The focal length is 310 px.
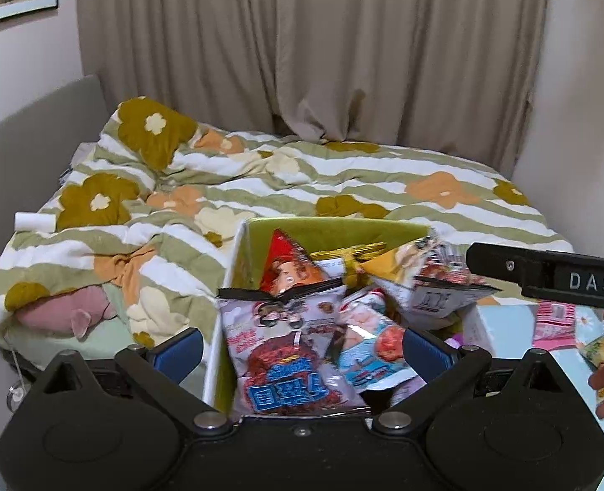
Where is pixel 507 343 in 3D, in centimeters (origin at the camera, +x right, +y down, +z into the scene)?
(31.0, 14.4, 38.1)

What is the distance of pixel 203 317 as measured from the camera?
581 mm

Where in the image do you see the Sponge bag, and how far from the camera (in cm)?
(291,345), 21.8 cm

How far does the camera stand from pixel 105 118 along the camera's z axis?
3.884 ft

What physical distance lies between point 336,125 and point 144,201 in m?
0.838

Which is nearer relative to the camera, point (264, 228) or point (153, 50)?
point (264, 228)

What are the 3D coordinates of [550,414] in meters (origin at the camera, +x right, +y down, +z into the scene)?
(0.059, 0.039, 0.048)

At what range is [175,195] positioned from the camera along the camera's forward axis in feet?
3.086

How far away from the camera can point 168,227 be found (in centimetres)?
73.0

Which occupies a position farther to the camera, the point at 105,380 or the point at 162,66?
the point at 162,66

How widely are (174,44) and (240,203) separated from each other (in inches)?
33.42

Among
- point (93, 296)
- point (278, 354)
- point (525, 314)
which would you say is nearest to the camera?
point (278, 354)

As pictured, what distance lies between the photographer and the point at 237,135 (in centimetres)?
125.9

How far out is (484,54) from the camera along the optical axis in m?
1.032

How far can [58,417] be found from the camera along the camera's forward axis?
0.046 metres

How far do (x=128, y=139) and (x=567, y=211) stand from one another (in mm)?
1716

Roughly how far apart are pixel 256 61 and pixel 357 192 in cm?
71.9

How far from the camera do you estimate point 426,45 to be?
108.5cm

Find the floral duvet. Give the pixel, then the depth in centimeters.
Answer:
(266, 177), 100.5 centimeters
